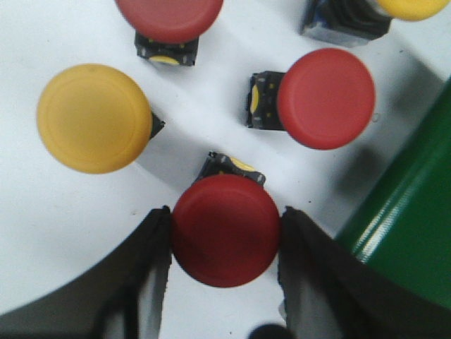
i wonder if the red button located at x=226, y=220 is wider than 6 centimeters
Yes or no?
No.
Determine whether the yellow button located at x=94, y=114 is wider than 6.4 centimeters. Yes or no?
No.
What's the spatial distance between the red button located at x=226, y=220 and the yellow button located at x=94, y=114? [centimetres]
5.8 centimeters.
